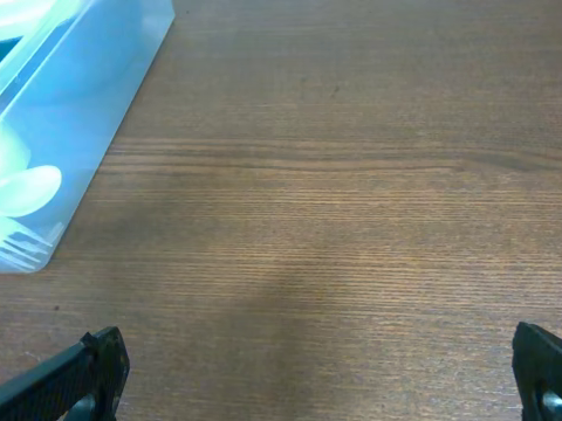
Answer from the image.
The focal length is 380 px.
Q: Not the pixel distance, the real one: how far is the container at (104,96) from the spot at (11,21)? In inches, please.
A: 2.7 inches.
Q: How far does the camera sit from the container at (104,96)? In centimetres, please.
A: 28.7 centimetres.
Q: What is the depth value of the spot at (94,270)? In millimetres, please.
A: 241 millimetres.
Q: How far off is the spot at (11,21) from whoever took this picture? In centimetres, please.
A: 26.0 centimetres.
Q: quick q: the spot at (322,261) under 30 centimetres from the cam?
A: Yes.
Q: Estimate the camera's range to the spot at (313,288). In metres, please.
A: 0.216 metres.
